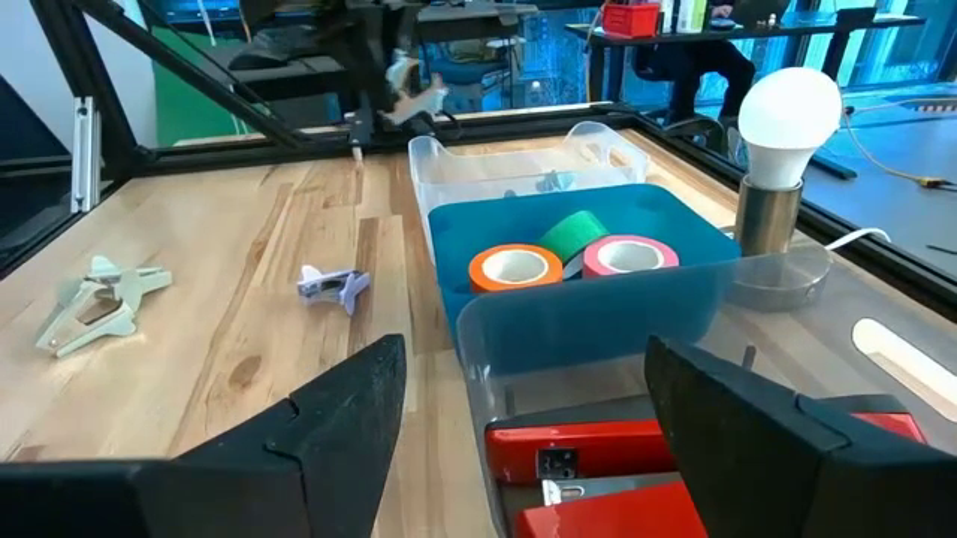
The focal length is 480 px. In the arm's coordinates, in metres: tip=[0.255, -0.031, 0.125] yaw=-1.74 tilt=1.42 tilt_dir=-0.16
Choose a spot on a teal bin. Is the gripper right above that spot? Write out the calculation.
Teal bin: at (639, 209)
Where the gripper would land: below the image
Gap right in the image ≈ 0.103 m
Gap up in the image ≈ 0.273 m
Image right, in the arm's axes = (cos(yaw), sin(yaw)) = (cos(-1.74), sin(-1.74)) = (-0.168, -0.986)
Image up, in the arm's axes = (-sin(yaw), cos(yaw)) = (0.986, -0.168)
Move = gap right · image right + gap up · image up = 0.103 · (-0.168, -0.986) + 0.273 · (0.986, -0.168) = (0.252, -0.147) m
Goal = tip + move = (0.255, -0.031) + (0.252, -0.147) = (0.507, -0.178) m
Length of the move = √(0.252² + (-0.147)²) = 0.292 m
Lined up (within 0.02 m)? 0.292 ≥ 0.02, so no
